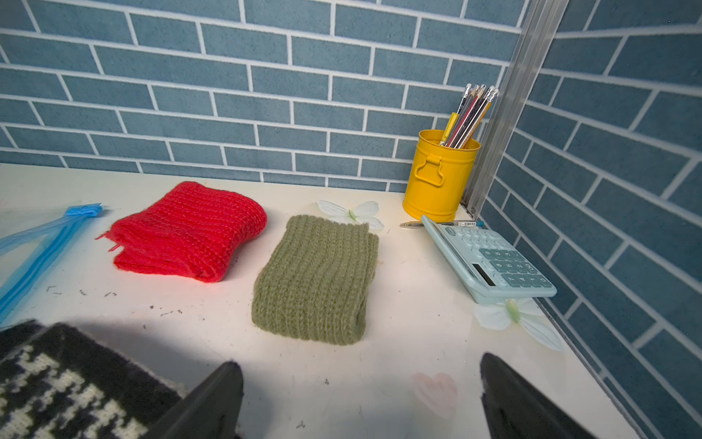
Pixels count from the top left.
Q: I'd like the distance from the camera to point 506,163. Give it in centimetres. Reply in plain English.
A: Point 506,163 has a depth from the camera of 44.7 centimetres.
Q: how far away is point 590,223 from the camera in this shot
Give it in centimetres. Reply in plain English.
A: The depth of point 590,223 is 30.1 centimetres.
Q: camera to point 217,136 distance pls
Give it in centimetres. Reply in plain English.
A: The depth of point 217,136 is 43.7 centimetres.
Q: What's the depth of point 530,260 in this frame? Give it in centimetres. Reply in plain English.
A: The camera is separated from point 530,260 by 38.7 centimetres.
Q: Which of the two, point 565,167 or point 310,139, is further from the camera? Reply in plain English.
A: Of point 565,167 and point 310,139, the more distant from the viewpoint is point 310,139.
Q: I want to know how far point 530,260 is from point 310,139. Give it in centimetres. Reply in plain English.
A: Between point 530,260 and point 310,139, the distance is 41.2 centimetres.
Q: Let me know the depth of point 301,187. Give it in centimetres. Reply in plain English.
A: From where the picture was taken, point 301,187 is about 45.2 centimetres away.
